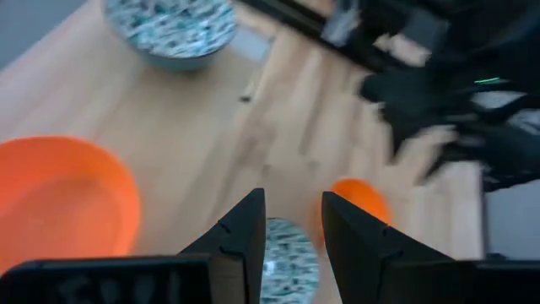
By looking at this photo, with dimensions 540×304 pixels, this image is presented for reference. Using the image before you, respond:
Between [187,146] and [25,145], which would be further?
[187,146]

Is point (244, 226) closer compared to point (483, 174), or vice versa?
point (244, 226)

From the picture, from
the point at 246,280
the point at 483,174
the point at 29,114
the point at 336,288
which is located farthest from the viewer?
the point at 483,174

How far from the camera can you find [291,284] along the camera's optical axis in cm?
37.2

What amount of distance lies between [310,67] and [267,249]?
14.73 inches

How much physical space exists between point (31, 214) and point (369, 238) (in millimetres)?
229

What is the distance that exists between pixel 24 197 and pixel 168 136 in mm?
117

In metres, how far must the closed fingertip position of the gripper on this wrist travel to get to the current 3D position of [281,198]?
0.33

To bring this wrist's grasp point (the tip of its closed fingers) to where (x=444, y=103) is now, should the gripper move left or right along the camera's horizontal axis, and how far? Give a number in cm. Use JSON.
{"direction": "right", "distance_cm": 14.4}

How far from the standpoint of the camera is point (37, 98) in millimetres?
245

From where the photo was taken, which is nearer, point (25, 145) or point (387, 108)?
point (25, 145)

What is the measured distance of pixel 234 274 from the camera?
52 mm

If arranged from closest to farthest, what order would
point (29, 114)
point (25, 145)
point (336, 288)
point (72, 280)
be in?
point (72, 280)
point (25, 145)
point (29, 114)
point (336, 288)

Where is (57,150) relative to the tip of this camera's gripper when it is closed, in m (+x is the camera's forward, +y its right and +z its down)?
(0.082, -0.162, -0.021)

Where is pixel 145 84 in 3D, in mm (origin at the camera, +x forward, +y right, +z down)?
(284, -132, -72)

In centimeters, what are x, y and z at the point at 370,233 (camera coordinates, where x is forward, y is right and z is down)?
(7.0, 2.5, 2.1)

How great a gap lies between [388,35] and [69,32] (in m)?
0.52

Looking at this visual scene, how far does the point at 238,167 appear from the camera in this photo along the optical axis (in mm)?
436

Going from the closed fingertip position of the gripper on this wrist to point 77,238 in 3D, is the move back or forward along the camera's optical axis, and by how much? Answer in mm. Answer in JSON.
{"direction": "forward", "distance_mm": 84}

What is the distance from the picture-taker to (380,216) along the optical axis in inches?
17.20

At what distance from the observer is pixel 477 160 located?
254mm

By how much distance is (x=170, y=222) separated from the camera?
240 millimetres

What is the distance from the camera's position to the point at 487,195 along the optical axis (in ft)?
1.91

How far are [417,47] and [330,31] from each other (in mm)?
269

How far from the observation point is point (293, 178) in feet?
1.50

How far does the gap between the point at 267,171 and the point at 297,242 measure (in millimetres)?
126

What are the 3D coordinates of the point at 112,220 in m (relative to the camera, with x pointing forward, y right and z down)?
(0.207, -0.122, 0.051)
